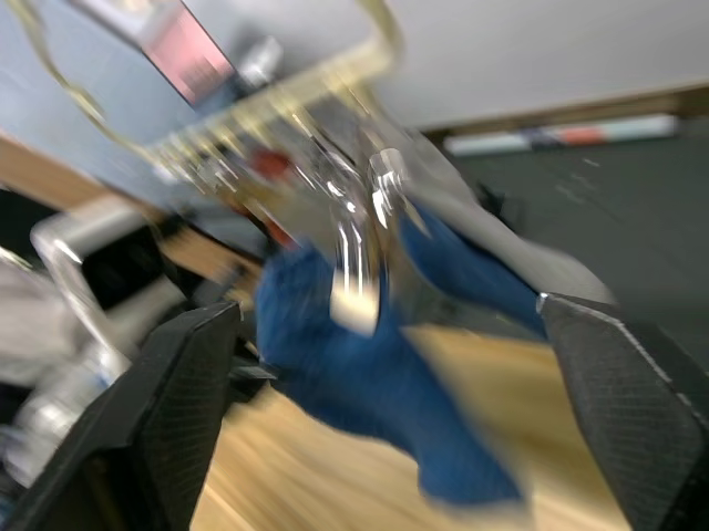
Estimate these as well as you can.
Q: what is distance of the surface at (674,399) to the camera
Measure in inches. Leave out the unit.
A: 2.4
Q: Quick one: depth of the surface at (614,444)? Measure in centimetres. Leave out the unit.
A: 7.5
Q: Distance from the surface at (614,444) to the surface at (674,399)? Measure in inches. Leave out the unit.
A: 0.7
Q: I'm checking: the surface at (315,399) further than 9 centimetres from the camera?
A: yes
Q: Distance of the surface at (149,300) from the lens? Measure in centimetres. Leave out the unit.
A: 22.4
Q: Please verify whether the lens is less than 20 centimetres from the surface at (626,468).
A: yes
